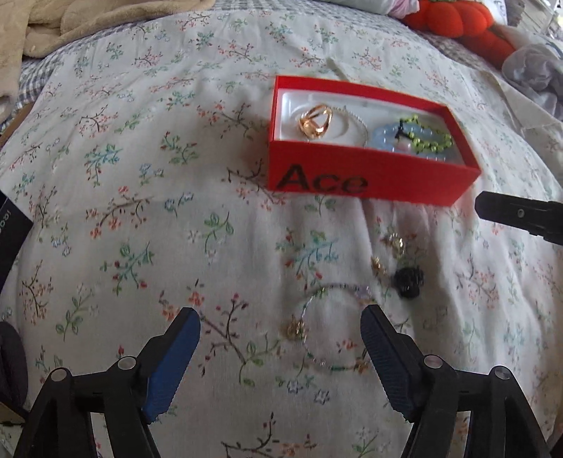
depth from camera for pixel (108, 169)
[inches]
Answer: I'd estimate 7.8 in.
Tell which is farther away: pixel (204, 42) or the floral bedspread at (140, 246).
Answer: Farther: pixel (204, 42)
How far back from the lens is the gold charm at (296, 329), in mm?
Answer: 161 mm from the camera.
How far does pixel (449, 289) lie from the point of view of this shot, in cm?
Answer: About 17.3 cm.
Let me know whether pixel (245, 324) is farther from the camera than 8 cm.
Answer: Yep.
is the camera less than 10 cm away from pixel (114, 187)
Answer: Nope.
